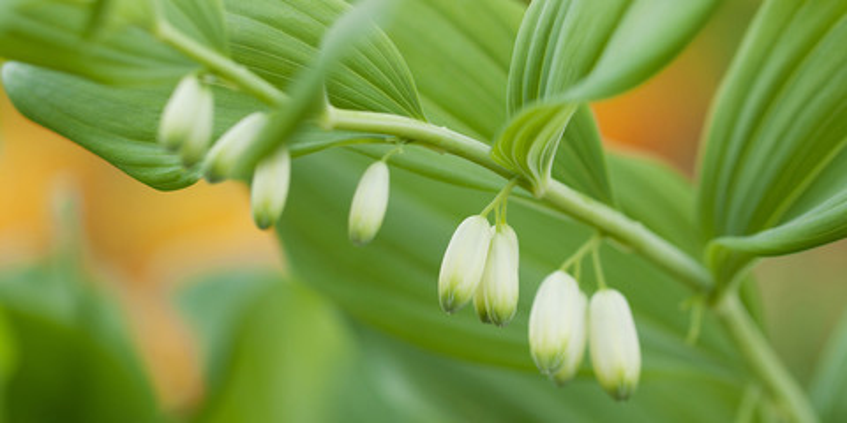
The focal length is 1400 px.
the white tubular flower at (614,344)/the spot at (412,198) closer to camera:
The white tubular flower at (614,344)
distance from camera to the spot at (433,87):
27.2 cm
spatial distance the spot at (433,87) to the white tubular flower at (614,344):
6.5 cm
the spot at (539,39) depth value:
23.2 cm
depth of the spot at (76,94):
24.5 cm
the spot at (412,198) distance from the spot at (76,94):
9.8 cm
